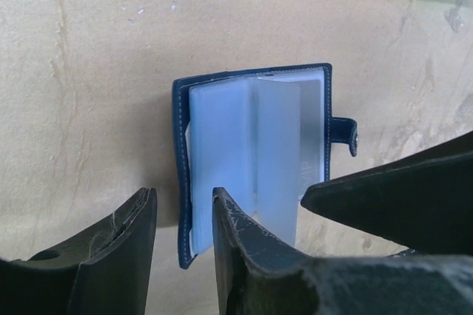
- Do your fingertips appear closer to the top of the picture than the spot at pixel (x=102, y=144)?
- No.
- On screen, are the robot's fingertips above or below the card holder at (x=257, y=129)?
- In the picture, the robot's fingertips are below the card holder at (x=257, y=129).
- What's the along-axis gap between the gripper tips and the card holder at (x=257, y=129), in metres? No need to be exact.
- The card holder at (x=257, y=129): 0.05 metres.
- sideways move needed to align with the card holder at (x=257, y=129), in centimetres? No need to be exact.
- 4 centimetres right, approximately.
